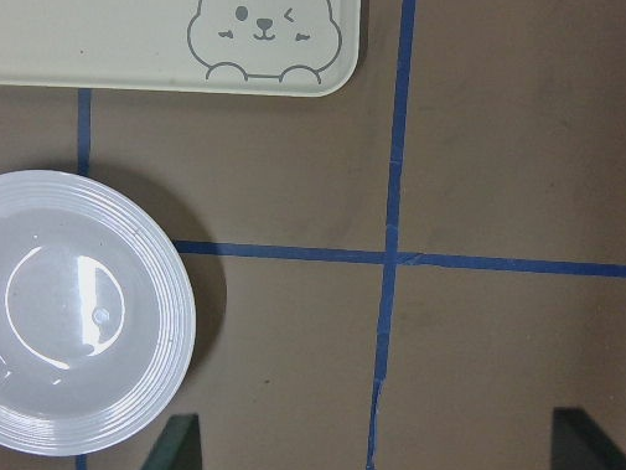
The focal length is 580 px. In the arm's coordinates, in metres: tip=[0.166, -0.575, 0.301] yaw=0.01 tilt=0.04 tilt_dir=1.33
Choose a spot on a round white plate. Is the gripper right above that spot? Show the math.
Round white plate: at (63, 305)
Going straight down, the gripper lands at: (342, 259)
Error right in the image ≈ -0.224 m
Error up in the image ≈ -0.031 m
Image right, in the arm's axes = (cos(yaw), sin(yaw)) = (cos(0.01), sin(0.01)) = (1.000, 0.010)
Image up, in the arm's axes = (-sin(yaw), cos(yaw)) = (-0.010, 1.000)
Move = error right × image right + error up × image up = -0.224 × (1.000, 0.010) + (-0.031) × (-0.010, 1.000) = (-0.224, -0.033) m
New position = tip + move = (0.166, -0.575) + (-0.224, -0.033) = (-0.058, -0.608) m
Length of the move = √((-0.224)² + (-0.033)²) = 0.226 m
Lined up (within 0.02 m)? 0.226 ≥ 0.02, so no
